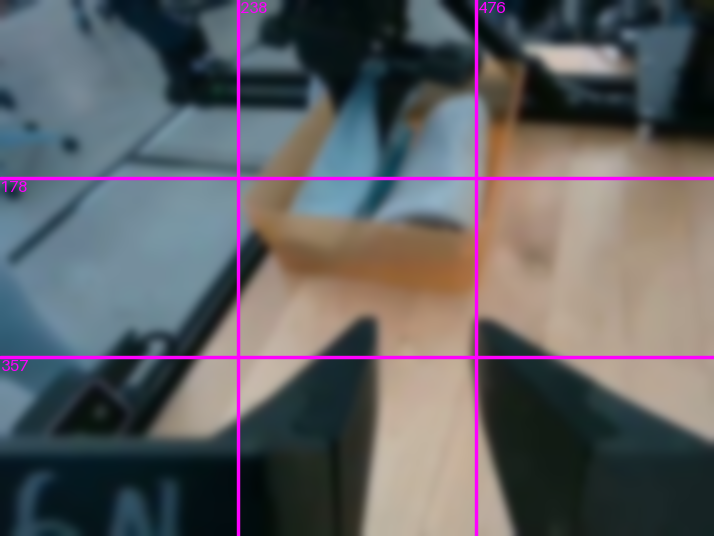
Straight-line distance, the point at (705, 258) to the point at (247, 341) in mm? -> 340 mm.
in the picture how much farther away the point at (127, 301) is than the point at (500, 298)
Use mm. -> 1217 mm.
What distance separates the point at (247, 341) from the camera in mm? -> 358 mm.
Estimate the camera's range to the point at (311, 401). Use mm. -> 69 mm.
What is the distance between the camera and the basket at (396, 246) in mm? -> 334 mm.
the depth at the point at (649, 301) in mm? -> 319 mm.
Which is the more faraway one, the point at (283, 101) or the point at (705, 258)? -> The point at (283, 101).
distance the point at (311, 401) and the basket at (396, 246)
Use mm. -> 270 mm.
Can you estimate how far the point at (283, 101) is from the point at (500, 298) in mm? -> 369 mm.
